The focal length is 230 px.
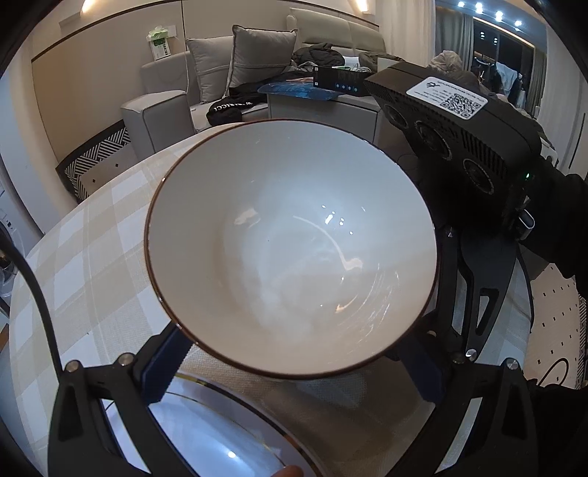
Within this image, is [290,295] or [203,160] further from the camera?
[290,295]

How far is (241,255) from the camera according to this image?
0.434 feet

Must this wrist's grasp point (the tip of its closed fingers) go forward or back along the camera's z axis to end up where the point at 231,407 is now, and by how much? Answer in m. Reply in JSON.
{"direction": "back", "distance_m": 0.033}

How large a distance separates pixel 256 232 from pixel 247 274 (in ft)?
0.089

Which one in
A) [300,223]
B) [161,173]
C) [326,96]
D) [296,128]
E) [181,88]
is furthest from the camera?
[181,88]

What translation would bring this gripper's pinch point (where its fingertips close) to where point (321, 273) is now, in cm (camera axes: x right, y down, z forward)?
(1.7, -1.8, 0.0)

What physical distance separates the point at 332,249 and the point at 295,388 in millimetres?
102

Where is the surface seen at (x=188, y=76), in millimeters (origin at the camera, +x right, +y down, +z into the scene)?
(-635, -1027, 991)

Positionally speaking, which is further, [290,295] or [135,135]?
[135,135]

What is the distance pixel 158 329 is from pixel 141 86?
1491mm

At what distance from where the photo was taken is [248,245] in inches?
5.33

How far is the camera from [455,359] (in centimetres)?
6.0

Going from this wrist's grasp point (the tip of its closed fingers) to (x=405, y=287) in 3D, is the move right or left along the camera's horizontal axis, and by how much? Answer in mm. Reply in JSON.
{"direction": "right", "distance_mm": 50}

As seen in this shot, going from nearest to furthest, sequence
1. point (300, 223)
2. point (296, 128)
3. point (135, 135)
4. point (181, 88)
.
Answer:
point (296, 128), point (300, 223), point (135, 135), point (181, 88)

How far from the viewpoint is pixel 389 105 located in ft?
0.291

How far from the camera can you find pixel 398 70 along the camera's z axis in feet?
0.255

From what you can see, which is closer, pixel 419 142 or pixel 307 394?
pixel 419 142

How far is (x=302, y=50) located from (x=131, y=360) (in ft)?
5.730

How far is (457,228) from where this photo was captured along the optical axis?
10.6 centimetres

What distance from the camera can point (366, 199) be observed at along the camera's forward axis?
0.120 m

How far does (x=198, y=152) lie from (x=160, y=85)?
56.10 inches

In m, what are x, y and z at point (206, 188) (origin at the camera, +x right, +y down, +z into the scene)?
(-0.046, -0.030, 0.113)

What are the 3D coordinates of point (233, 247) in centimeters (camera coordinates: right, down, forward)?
(-3.5, 0.2, 13.0)

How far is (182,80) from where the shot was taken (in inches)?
38.79

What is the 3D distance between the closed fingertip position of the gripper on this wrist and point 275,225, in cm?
4.9

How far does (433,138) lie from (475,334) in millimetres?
93

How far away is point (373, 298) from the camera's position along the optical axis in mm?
104
